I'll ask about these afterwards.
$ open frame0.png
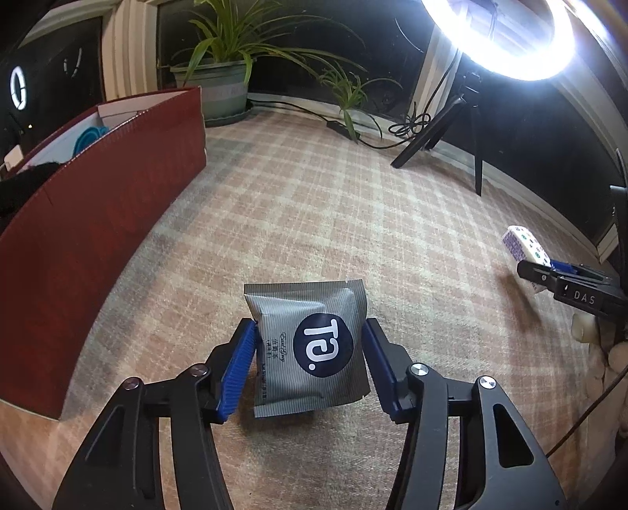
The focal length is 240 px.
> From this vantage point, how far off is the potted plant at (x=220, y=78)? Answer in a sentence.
That's 0.277 m.
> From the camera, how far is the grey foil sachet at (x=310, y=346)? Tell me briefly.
0.116 m or so.
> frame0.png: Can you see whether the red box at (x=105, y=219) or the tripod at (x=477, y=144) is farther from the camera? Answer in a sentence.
The tripod is the more distant one.
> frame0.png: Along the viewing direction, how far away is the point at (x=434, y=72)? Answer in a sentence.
I'd estimate 0.288 m.
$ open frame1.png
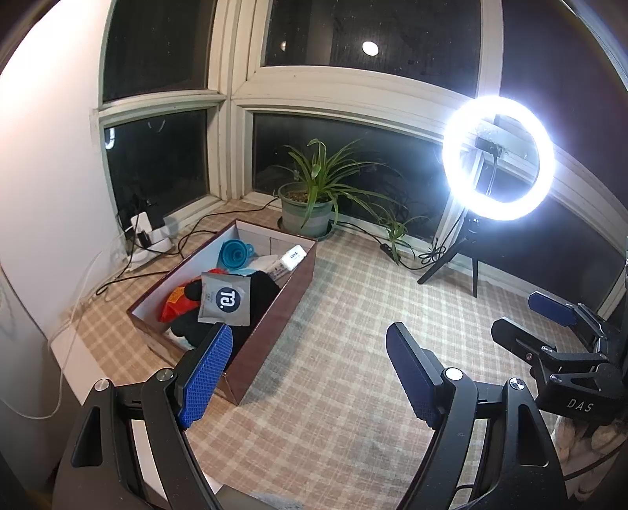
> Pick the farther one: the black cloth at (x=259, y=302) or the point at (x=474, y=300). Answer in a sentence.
It's the point at (x=474, y=300).
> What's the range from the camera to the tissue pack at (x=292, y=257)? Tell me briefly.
Estimated at 0.386 m.
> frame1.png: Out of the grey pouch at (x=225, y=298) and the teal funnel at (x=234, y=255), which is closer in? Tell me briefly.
Should be the grey pouch.
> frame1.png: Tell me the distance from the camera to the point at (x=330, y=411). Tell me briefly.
Around 0.294 m.
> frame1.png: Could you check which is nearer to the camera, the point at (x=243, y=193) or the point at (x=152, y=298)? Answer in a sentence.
The point at (x=152, y=298) sits closer.
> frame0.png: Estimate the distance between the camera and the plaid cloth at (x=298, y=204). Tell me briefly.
Roughly 0.232 m.
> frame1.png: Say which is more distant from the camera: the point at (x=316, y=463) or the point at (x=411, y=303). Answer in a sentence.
The point at (x=411, y=303) is further.
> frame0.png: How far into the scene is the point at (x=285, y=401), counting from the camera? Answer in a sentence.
I'd estimate 0.104 m.
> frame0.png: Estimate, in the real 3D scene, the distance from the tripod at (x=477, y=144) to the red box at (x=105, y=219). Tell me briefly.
~0.461 m
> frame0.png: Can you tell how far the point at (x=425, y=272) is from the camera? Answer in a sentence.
The depth is 0.201 m.
